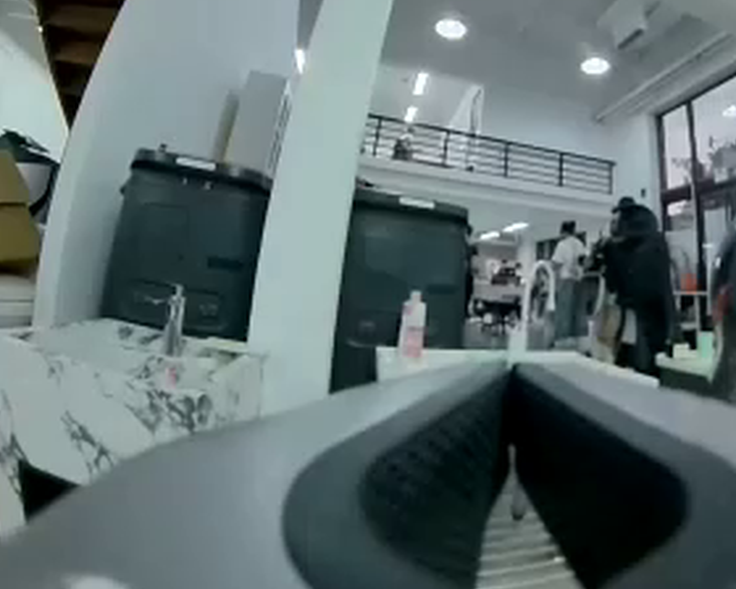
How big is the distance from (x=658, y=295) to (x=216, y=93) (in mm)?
2663

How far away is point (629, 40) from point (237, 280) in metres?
6.208

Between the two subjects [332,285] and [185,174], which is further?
[185,174]

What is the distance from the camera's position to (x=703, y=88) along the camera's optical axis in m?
4.434

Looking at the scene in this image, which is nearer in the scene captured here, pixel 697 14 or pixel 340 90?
pixel 340 90

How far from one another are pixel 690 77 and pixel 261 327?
23.601ft

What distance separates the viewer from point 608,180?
650.4cm

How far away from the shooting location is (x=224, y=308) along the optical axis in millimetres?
1479

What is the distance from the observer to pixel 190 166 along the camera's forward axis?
1374 millimetres

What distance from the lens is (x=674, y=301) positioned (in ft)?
4.852

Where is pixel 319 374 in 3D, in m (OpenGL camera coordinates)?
(-0.137, -0.224, -1.190)

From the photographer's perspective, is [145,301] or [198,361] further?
[145,301]

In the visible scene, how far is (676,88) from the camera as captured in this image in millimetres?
4738

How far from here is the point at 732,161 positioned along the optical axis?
4.159 meters

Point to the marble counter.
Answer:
(101, 403)

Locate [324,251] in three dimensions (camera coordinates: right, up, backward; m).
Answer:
(-0.125, 0.119, -1.169)

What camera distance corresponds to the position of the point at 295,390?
1.190 m

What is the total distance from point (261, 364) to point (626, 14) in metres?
6.234
